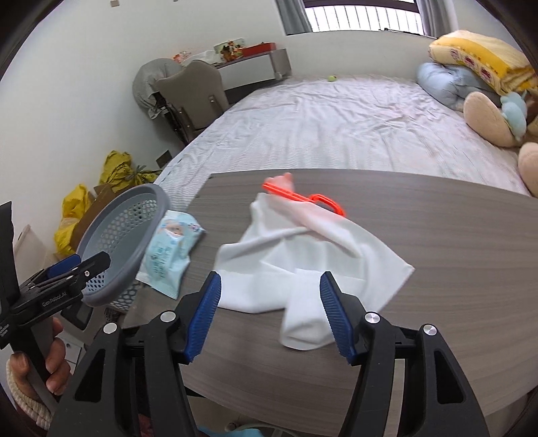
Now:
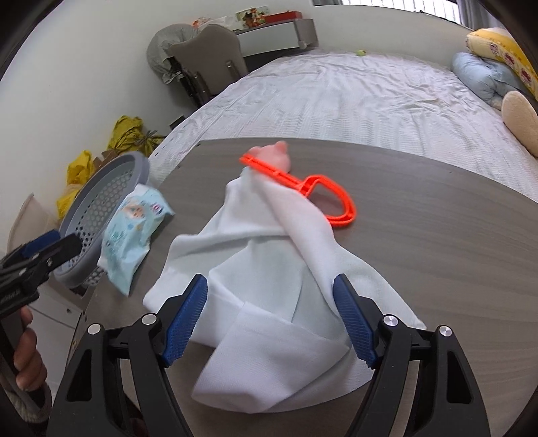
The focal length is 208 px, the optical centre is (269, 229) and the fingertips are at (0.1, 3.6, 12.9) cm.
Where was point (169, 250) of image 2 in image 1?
[216, 257]
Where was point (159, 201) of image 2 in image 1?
[194, 222]
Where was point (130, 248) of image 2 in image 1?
[175, 260]
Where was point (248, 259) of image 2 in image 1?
[284, 251]
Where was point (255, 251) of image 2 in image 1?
[288, 245]
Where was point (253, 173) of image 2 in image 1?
[270, 196]
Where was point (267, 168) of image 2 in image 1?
[283, 191]
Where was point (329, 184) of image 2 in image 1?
[326, 199]
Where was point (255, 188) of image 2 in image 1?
[271, 206]
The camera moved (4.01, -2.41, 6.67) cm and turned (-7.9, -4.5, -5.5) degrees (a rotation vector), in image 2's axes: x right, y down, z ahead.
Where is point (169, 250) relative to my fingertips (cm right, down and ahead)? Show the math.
In image 1: (216, 257)
Lens distortion: too large to triangulate
Depth: about 16.3 cm
Right of the camera: about -8.6 cm
Down from the camera: about 1.8 cm
Offset = (right, down, depth) - fingertips = (-8.6, 1.8, 16.3) - (0.1, 3.6, 12.9) = (-8.7, -1.8, 3.4) cm
Between the fingers? no
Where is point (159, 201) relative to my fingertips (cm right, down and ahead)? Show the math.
In image 1: (194, 222)
Lens distortion: too large to triangulate
Depth: about 19.2 cm
Right of the camera: about -11.4 cm
Down from the camera: about -2.9 cm
Offset = (right, down, depth) - fingertips = (-11.4, -2.9, 19.2) - (0.1, 3.6, 12.9) = (-11.5, -6.5, 6.3) cm
Between the fingers? no
